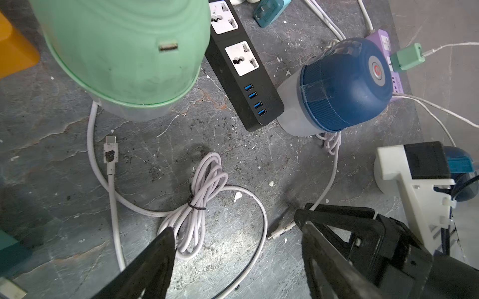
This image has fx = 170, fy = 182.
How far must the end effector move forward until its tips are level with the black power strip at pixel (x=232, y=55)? Estimated 5.9 in.
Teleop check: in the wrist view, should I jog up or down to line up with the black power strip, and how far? Jog 3.4 in up.
